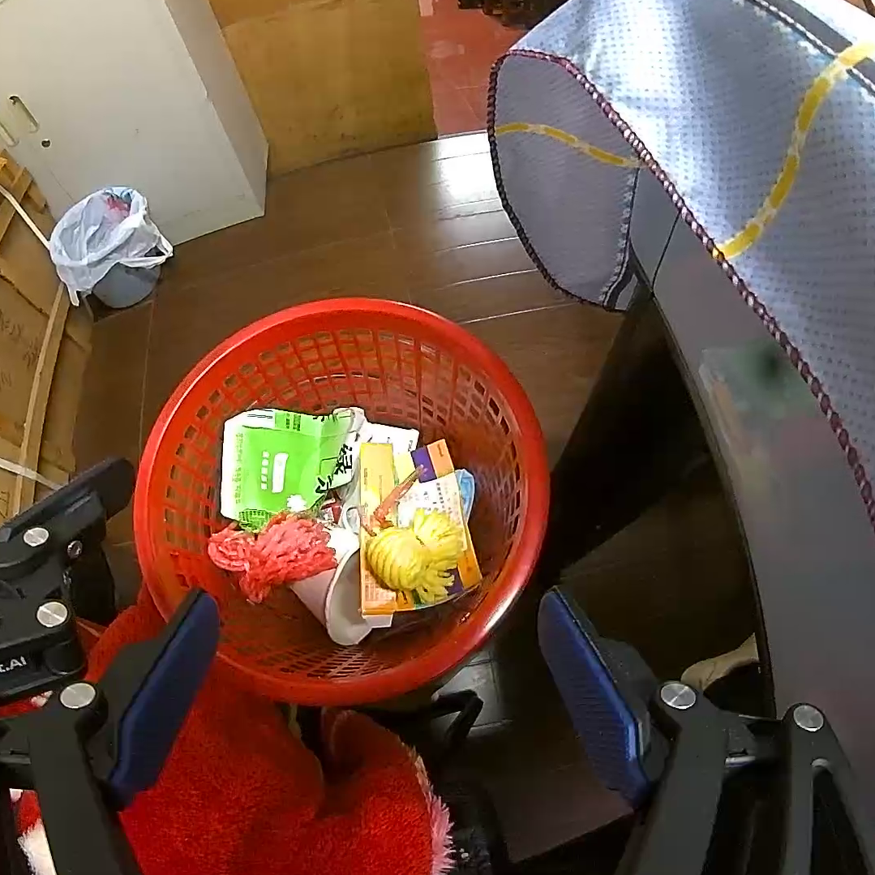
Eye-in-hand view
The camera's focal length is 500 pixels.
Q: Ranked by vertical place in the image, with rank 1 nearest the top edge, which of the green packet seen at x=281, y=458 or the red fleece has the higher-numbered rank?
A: The red fleece.
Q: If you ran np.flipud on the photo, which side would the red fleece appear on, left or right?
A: Left.
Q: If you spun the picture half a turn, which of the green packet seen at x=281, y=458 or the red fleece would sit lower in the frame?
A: The green packet.
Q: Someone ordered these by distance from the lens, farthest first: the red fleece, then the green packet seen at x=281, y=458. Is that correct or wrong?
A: Wrong.
